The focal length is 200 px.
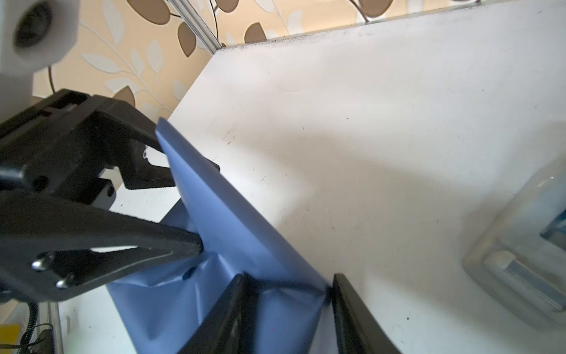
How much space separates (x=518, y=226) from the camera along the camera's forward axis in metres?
0.133

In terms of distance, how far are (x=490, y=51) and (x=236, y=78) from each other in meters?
0.458

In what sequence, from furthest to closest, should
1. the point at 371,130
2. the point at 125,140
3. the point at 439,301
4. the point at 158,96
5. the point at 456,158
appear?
the point at 158,96, the point at 371,130, the point at 456,158, the point at 439,301, the point at 125,140

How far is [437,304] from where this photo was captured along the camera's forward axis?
0.158 m

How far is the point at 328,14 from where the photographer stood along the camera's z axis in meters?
0.407

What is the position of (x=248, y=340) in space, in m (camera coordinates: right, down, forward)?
(-0.017, 0.063, 0.079)

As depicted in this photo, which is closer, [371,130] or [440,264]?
[440,264]

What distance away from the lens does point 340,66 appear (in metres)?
0.335

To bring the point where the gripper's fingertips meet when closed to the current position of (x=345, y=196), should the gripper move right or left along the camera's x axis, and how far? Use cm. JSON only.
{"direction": "right", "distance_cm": 6.6}

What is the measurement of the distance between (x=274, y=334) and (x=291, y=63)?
423mm

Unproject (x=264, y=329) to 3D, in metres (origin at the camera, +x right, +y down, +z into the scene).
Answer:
(-0.010, 0.059, 0.079)

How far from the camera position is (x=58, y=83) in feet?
1.486

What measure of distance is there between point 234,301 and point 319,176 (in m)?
0.200

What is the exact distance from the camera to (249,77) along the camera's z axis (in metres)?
0.461

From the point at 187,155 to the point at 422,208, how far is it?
206 millimetres

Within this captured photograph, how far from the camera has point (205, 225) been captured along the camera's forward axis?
0.103 m

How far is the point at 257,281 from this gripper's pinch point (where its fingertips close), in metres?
0.015

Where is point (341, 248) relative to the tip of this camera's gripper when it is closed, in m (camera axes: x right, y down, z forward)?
(0.055, 0.025, 0.114)

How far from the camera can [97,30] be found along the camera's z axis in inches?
18.85

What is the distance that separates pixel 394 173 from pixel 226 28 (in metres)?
0.627

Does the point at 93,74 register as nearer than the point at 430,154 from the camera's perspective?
No

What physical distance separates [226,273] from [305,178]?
17.6 cm

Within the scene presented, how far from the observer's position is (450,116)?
0.711 ft

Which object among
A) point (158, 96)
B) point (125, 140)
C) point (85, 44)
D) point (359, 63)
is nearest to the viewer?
point (125, 140)

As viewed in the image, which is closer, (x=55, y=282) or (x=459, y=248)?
(x=55, y=282)

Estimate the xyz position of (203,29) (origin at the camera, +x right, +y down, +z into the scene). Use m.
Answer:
(-0.276, -0.427, 0.631)

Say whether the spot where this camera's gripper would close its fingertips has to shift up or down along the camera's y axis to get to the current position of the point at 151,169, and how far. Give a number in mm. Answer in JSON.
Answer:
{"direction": "up", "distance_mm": 53}
